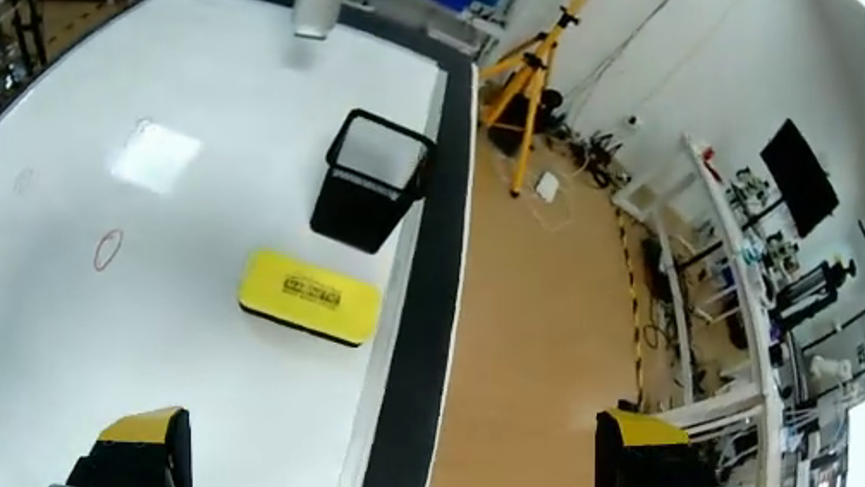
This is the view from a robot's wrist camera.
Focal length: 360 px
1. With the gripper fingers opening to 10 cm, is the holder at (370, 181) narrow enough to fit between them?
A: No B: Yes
B
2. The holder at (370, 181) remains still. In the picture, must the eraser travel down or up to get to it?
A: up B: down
A
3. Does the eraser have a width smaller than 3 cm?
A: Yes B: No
B
